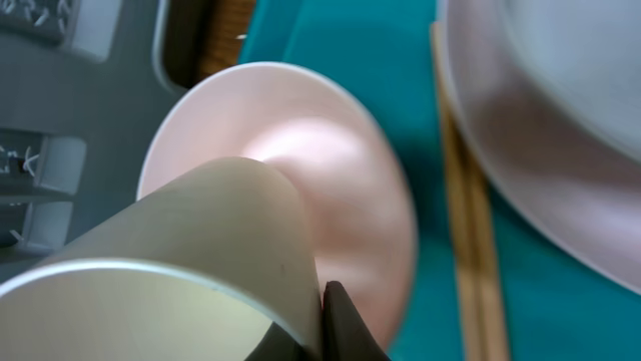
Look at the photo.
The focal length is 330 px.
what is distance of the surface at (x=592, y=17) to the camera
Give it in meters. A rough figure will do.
0.10 meters.
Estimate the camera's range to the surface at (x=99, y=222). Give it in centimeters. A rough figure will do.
17 centimeters.
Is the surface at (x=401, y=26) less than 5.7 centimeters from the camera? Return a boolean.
False
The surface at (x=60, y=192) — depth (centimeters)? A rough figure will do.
15 centimeters.
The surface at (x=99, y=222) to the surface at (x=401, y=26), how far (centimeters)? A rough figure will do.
18 centimeters.
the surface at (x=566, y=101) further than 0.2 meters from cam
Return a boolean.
False
